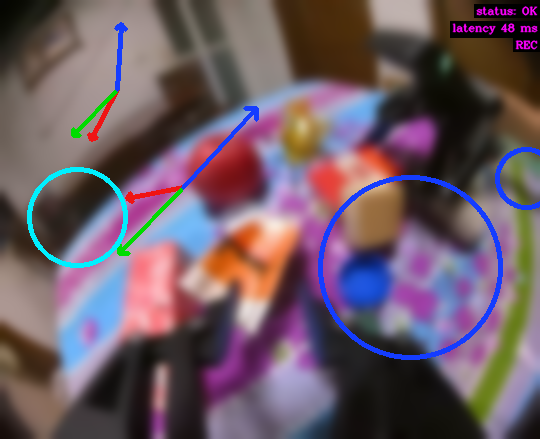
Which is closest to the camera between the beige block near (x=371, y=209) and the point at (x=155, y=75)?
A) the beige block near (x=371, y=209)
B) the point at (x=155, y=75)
A
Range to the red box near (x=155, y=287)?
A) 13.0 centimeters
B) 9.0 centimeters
A
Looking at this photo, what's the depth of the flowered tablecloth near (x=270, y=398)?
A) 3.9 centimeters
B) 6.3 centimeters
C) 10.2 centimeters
C
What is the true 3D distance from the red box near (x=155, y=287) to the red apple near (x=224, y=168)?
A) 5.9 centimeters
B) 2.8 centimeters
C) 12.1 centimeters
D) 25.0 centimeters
C
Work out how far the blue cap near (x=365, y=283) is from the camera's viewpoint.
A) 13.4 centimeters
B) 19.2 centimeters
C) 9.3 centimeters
A
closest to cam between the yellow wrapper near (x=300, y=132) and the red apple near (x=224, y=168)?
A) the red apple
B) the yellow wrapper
A
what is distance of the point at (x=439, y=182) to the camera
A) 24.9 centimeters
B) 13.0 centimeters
B
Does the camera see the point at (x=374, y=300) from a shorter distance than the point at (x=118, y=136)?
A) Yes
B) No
A
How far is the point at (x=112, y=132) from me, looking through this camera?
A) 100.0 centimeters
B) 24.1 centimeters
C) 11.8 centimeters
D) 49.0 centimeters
A
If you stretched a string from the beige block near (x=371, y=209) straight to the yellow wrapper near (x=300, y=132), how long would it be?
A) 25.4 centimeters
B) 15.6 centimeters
B
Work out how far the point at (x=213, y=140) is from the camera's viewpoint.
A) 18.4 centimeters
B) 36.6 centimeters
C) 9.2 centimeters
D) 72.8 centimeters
A
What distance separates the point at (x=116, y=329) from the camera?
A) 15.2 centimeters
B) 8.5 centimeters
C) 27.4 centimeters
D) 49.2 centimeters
A
